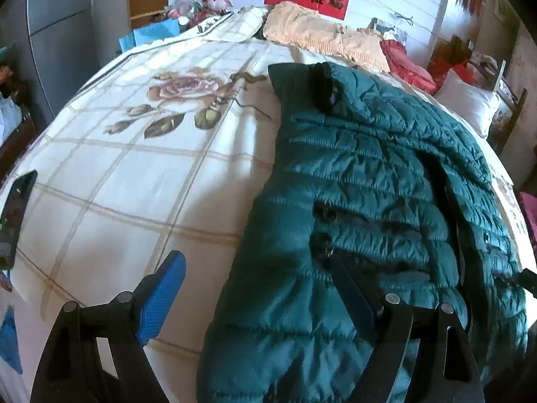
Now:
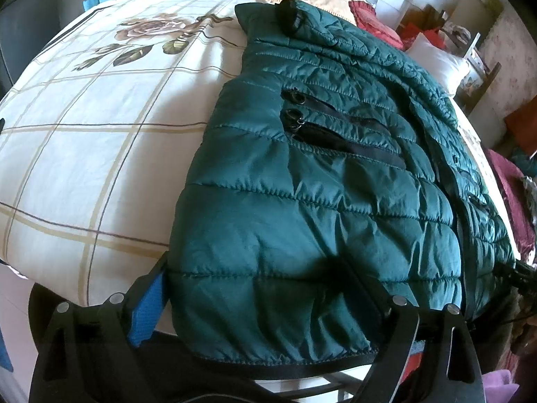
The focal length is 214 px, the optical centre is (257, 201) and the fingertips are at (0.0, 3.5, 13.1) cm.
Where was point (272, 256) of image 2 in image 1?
[282, 383]
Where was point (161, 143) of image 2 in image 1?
[192, 253]
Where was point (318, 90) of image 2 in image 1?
[352, 192]
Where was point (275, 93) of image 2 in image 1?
[306, 211]
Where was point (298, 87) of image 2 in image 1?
[331, 198]
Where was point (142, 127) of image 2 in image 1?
[174, 229]
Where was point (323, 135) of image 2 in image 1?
[350, 262]
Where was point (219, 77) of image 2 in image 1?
[251, 170]
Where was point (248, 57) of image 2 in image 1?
[282, 144]
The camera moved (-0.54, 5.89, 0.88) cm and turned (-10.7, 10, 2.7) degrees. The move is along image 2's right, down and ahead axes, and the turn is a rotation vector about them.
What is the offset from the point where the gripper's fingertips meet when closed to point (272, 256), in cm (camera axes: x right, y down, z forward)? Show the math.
Match in image 1: (282, 383)
Lens distortion: too large to triangulate
Depth by eye: about 9.5 cm
Right of the camera = (x - centre x) * depth / focal length = (272 - 257) * 9.5 / 214 = 0.7 cm
Down from the camera = (y - centre y) * depth / focal length = (256 - 201) * 9.5 / 214 = 2.4 cm
Offset = (right, down, depth) - fingertips = (0.7, 2.4, 9.5) - (0.0, 3.5, 13.1) = (0.7, -1.1, -3.6) cm
Would closing now pinch that exact spot? no
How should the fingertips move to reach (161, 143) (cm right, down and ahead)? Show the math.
Match in image 1: (192, 253)
Lens distortion: too large to triangulate
Depth by eye: about 14.9 cm
Right of the camera: about -7.5 cm
Down from the camera: about -4.4 cm
Offset = (right, down, depth) - fingertips = (-7.5, -4.4, 14.9) - (0.0, 3.5, 13.1) = (-7.5, -7.9, 1.8) cm
Would closing now pinch that exact spot? no
